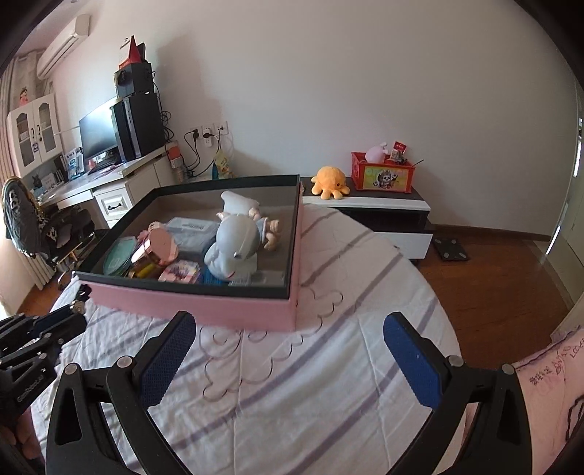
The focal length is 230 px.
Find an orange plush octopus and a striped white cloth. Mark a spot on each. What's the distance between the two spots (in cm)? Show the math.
Orange plush octopus: pixel (329, 180), depth ≈ 105.2 cm
Striped white cloth: pixel (321, 398), depth ≈ 14.3 cm
Gap across the image ≈ 48.6 cm
Depth gap = 105.2 − 14.3 = 90.9 cm
Distance = √(gap across the image² + depth gap²) = √(48.6² + 90.9²) = 103.1 cm
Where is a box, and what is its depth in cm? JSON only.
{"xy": [264, 306], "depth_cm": 17.4}
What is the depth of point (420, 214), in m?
1.022
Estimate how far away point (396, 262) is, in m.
0.252
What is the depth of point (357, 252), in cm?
27.2
